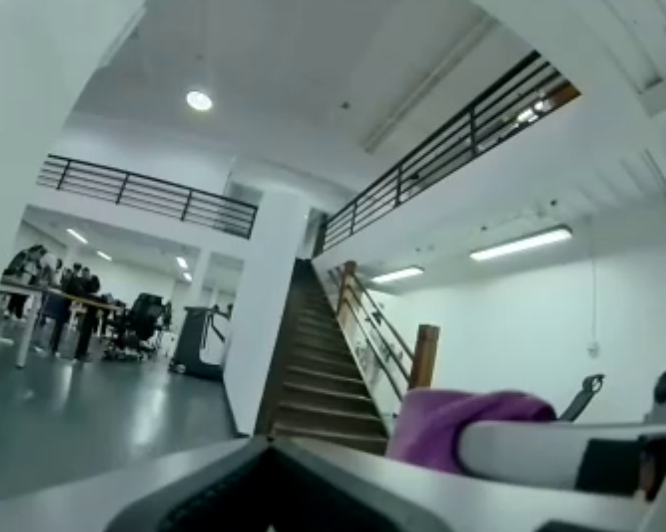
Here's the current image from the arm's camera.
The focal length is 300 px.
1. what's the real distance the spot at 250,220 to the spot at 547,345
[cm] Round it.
515
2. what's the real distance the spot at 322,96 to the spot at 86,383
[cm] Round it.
542
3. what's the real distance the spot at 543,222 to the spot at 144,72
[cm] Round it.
625
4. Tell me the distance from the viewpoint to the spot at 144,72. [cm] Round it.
428
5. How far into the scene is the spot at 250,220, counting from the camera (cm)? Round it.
582
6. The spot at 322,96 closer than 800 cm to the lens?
Yes.
